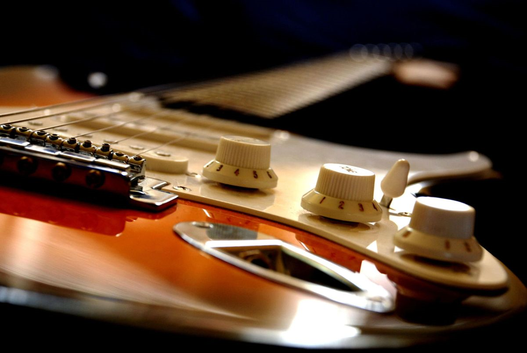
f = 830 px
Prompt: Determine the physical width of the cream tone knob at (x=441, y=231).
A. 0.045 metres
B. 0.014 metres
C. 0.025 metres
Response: C

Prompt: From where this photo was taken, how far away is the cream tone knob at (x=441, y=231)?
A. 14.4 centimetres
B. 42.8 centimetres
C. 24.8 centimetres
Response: C

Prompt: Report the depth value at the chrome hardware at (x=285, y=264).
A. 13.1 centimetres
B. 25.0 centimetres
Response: B

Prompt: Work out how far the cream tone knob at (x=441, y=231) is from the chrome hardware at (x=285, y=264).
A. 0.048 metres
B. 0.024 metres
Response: A

